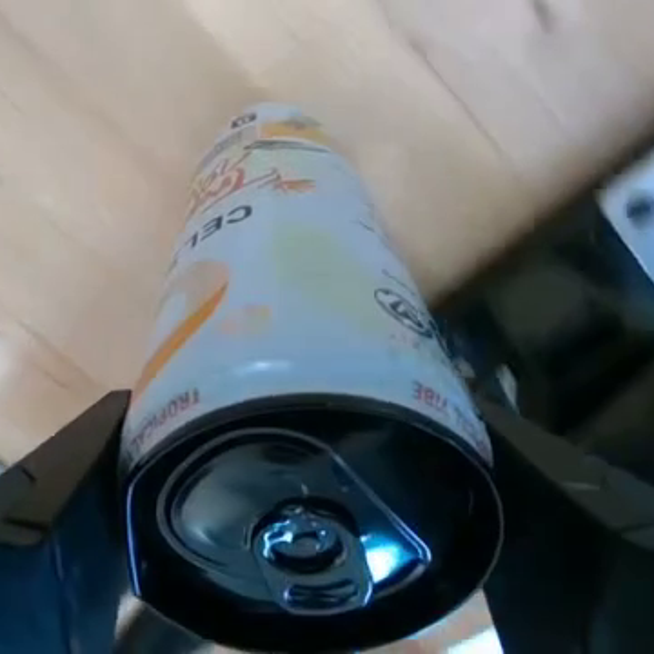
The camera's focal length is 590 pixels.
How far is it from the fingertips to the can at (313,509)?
3 cm

